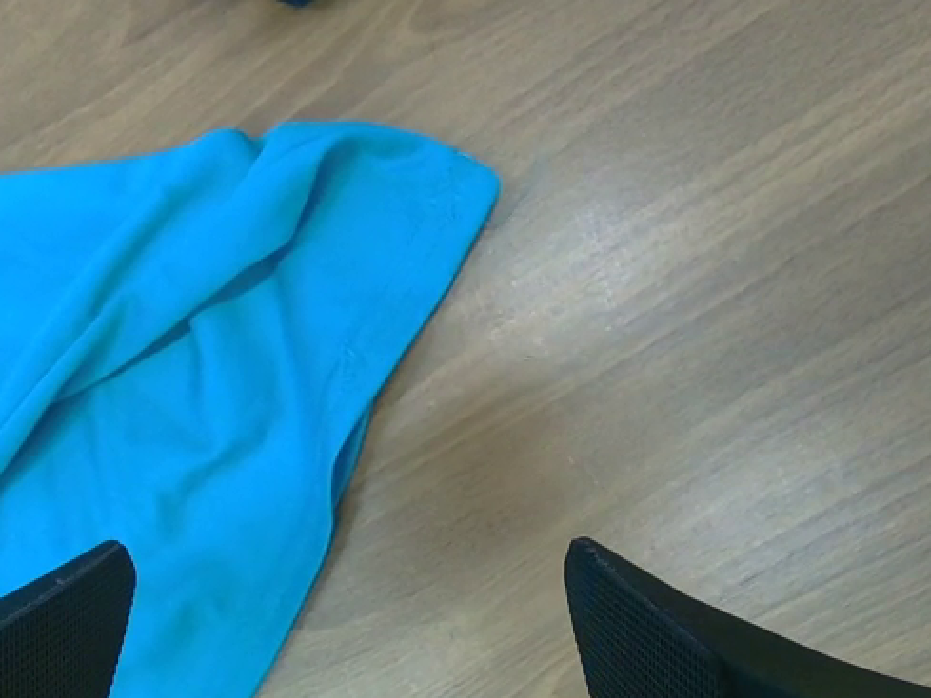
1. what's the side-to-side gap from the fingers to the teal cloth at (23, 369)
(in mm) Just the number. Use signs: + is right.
-120
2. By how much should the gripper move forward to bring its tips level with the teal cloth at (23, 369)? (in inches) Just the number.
4.6
